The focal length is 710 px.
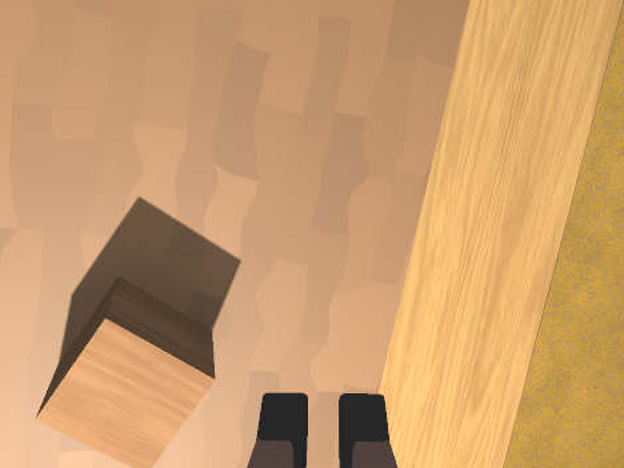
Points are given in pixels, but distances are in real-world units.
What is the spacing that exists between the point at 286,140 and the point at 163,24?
8.5 centimetres

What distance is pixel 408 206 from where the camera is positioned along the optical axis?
15.79 inches

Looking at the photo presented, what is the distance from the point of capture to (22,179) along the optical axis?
0.36 m

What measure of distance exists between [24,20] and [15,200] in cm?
8.9

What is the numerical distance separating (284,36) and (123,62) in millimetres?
82

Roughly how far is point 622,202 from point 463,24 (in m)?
1.00

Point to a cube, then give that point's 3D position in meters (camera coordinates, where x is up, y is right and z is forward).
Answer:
[130, 378], at (-0.068, -0.086, 0.338)

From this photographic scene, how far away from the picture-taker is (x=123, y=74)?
1.175 feet

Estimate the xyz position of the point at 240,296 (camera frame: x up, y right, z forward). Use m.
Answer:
(-0.035, -0.040, 0.399)

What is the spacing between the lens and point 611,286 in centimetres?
129.8

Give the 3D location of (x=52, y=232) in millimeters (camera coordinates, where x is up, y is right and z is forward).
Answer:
(1, -135, 374)

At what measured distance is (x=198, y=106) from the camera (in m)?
0.37

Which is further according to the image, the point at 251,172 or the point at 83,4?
the point at 251,172

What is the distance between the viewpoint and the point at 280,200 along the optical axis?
1.274ft

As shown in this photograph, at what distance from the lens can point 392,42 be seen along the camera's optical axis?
1.230 ft

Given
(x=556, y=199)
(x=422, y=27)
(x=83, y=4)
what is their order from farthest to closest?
(x=556, y=199) → (x=422, y=27) → (x=83, y=4)

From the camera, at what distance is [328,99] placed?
0.38 m
